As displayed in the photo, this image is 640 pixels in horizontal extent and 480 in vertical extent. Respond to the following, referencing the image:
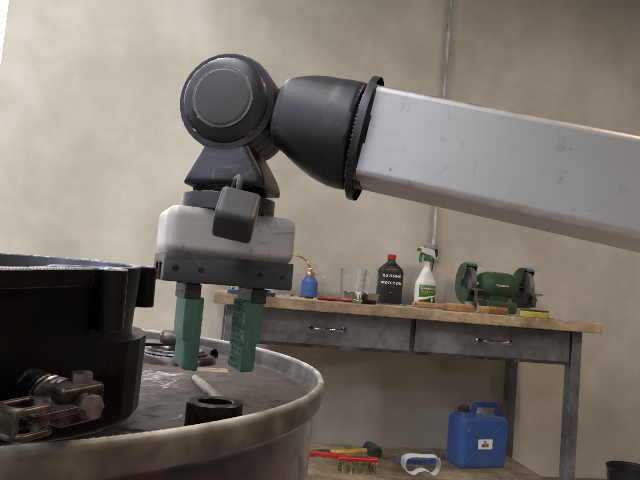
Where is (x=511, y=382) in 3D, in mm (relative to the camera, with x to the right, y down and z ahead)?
(908, 675, 2881)

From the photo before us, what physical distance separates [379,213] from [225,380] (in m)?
2.434

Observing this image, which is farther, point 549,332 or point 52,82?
point 52,82

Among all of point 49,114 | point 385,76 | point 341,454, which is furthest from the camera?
point 385,76

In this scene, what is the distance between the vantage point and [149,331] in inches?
29.31

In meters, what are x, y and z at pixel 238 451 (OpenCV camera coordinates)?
(-0.042, 0.110, 0.316)

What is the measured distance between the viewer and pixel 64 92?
2707 millimetres

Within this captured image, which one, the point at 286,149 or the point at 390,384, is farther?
the point at 390,384

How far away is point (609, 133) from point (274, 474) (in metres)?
0.299

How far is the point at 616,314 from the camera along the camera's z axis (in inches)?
121.98

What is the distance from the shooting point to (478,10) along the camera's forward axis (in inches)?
120.94

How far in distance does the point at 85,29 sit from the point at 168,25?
1.201ft

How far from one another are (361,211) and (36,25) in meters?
1.685

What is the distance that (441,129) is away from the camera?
16.10 inches

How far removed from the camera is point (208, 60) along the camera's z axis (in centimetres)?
44.6

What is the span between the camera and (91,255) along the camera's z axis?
2684mm

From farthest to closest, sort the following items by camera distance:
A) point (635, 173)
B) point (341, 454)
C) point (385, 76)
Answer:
point (385, 76), point (341, 454), point (635, 173)

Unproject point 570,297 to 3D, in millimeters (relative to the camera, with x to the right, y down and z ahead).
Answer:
(1261, 290, 3061)

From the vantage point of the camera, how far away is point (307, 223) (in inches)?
112.47

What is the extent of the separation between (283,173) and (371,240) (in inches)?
20.67

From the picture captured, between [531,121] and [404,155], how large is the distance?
0.085 meters

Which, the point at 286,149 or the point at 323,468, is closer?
the point at 286,149

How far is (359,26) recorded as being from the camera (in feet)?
9.710
